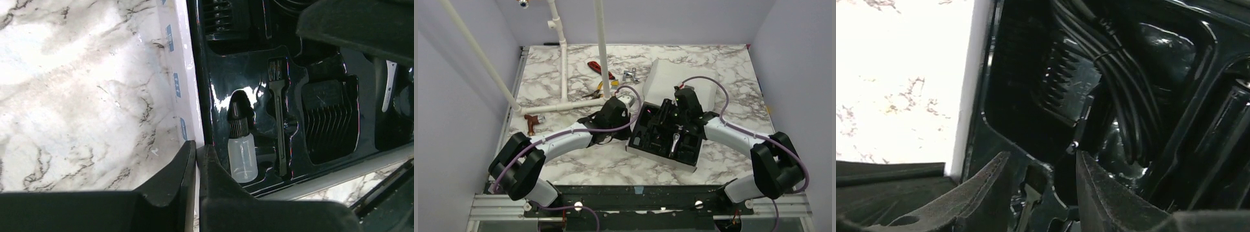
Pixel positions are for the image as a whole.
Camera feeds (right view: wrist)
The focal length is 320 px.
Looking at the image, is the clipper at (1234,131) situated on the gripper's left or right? right
